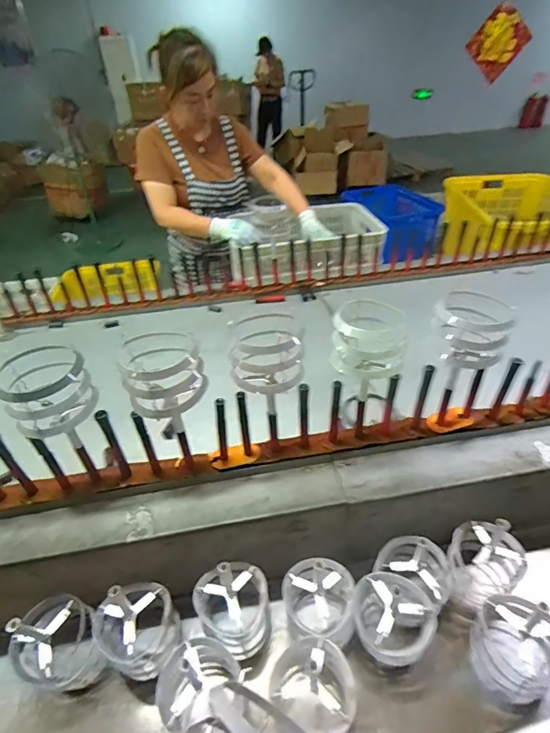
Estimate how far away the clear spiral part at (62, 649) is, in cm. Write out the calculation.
Edge pixels: (44, 599), (68, 692)
Real size ≈ 14.7 cm
Size in pixels = √((68 - 44)² + (692 - 599)²) = 96 px
Focal length ≈ 410 px
Distance from the camera = focal length · real size / size in pixels = 410 · 14.7 / 96 = 62.8 cm
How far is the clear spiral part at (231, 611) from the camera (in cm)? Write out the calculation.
Edge pixels: (238, 561), (238, 661)
Real size ≈ 16.4 cm
Size in pixels = 661 - 561 = 100 px
Distance from the camera = focal length · real size / size in pixels = 410 · 16.4 / 100 = 67.2 cm
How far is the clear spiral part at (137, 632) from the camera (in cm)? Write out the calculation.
Edge pixels: (140, 582), (140, 682)
Real size ≈ 16.0 cm
Size in pixels = 682 - 582 = 100 px
Distance from the camera = focal length · real size / size in pixels = 410 · 16.0 / 100 = 65.6 cm
